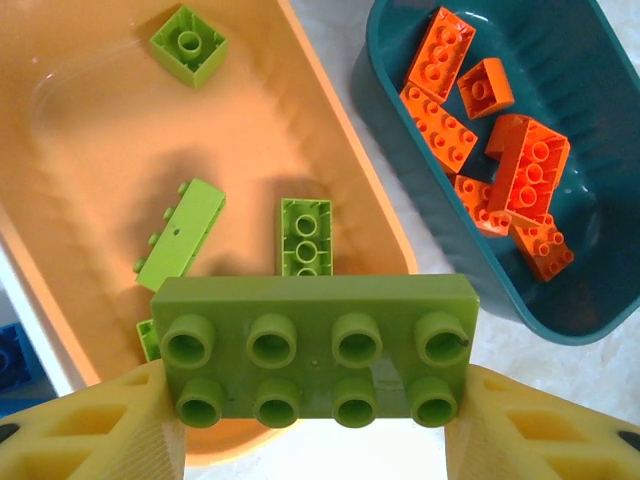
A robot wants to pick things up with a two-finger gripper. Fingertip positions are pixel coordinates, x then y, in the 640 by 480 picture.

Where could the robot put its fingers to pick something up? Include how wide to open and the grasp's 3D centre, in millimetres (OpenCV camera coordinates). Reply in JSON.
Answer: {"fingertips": [[447, 99], [509, 81]], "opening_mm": 58, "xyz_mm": [122, -113, 288]}

